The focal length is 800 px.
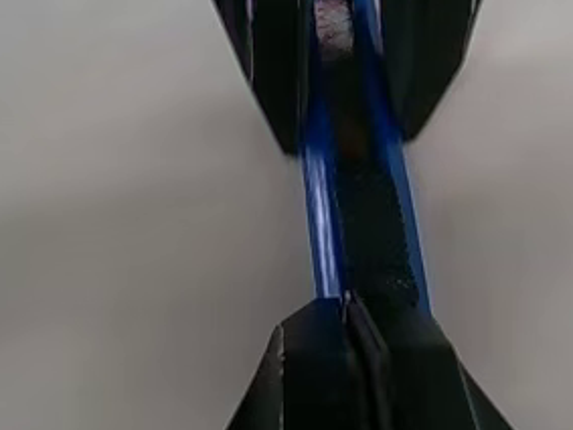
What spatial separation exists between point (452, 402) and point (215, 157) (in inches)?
2.51

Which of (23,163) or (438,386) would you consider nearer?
(438,386)

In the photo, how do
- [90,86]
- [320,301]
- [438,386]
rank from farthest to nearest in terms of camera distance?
[90,86] > [320,301] > [438,386]

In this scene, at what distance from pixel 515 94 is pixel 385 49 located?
0.080 ft

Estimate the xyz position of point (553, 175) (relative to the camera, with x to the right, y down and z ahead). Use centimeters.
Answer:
(4.0, -0.6, 11.8)

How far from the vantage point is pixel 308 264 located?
0.11 meters

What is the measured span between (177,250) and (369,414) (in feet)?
0.18

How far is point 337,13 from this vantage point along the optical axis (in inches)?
4.96

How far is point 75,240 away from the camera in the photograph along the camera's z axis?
116 mm

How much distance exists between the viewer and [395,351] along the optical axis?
72mm

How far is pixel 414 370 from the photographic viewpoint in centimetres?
7.0

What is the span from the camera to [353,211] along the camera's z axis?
103mm

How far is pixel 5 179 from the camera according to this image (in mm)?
121

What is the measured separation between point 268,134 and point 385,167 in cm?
2.0

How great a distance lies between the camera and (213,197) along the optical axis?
11.8cm

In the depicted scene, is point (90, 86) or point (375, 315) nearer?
point (375, 315)

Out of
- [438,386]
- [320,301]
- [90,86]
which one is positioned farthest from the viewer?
[90,86]

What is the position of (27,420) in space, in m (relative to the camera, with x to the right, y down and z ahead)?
(-0.034, 0.027, 0.105)

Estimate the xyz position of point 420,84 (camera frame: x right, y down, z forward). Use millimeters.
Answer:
(19, -18, 112)

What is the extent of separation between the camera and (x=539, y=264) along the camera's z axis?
4.42 inches

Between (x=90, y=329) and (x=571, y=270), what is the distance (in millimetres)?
68
